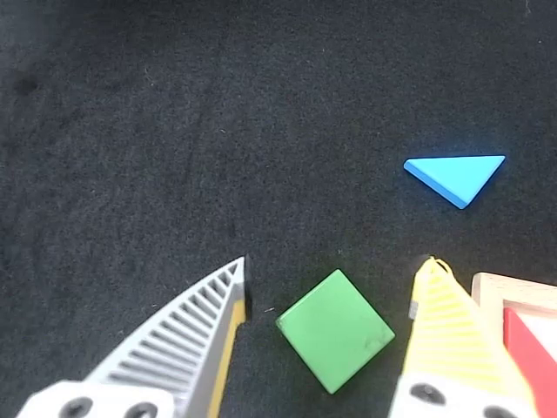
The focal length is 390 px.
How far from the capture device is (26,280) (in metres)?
0.18

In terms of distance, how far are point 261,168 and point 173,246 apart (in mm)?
57

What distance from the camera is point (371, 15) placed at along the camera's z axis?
233 millimetres

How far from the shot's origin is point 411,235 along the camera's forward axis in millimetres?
183

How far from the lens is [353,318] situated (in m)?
0.16

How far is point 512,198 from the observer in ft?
0.62

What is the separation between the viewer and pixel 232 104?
0.21m

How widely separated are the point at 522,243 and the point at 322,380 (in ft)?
0.36

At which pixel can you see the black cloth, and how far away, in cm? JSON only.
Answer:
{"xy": [130, 131], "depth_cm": 20.7}

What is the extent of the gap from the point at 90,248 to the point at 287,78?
5.25 inches

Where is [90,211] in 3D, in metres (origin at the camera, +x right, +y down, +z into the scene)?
(-0.085, 0.003, 0.191)

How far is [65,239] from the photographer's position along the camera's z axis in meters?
0.19

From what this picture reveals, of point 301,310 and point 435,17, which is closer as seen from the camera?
point 301,310

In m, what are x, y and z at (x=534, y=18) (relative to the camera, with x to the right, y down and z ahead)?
(0.156, -0.108, 0.230)

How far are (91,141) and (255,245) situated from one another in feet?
0.33

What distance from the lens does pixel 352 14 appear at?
234 mm

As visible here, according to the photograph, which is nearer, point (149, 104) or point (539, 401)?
point (539, 401)

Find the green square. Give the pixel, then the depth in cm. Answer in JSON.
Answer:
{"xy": [336, 329], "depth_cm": 16.1}

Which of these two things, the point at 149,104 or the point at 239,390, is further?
the point at 149,104
